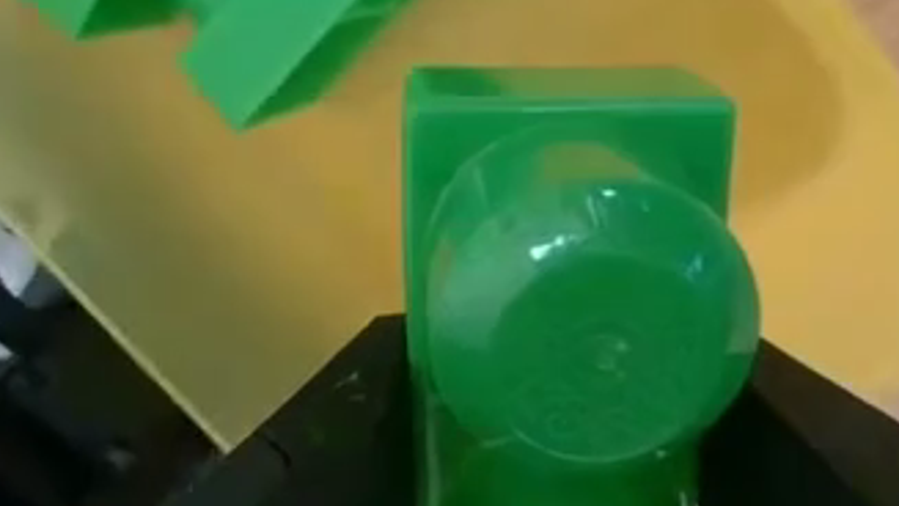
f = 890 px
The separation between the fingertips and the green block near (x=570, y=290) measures 4.1 centimetres.
